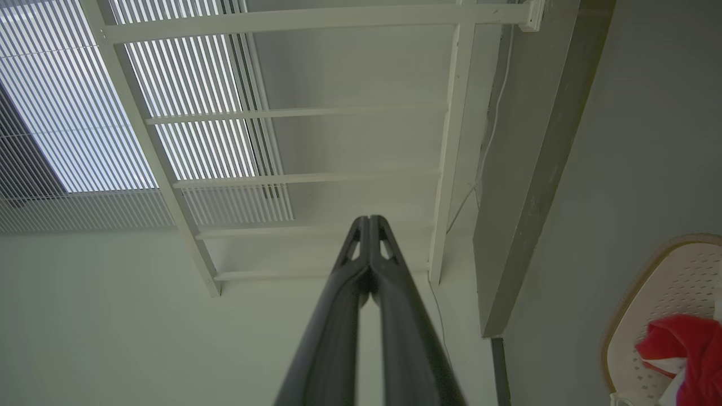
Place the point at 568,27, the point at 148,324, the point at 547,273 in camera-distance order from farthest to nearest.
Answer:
the point at 148,324, the point at 547,273, the point at 568,27

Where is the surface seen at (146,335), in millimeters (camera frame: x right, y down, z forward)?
(-811, 507, 1020)

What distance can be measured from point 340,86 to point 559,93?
614 mm

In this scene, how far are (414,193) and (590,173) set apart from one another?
59.4cm

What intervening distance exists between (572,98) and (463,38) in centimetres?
26.8

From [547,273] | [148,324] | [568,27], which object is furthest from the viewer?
[148,324]

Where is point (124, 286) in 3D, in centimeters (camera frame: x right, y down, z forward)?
(-94.8, 34.1, 108.5)

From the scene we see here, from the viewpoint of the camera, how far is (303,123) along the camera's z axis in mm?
968

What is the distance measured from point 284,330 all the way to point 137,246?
0.726m

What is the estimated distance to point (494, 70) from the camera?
845 millimetres

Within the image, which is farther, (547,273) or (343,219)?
(343,219)

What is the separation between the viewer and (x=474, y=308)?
102.7 centimetres

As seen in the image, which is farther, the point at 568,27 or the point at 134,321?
the point at 134,321

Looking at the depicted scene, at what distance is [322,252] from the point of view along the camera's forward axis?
3.525 feet

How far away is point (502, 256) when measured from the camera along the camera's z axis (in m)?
0.830

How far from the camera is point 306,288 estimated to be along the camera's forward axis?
3.471 ft

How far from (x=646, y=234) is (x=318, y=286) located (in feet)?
3.040

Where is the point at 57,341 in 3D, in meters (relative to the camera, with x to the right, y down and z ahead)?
(-1.190, 0.553, 1.016)

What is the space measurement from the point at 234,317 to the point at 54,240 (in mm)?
925

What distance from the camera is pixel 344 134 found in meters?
1.000

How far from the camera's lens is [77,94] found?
0.889m

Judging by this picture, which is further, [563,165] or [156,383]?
[156,383]

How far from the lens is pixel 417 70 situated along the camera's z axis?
88.7 cm
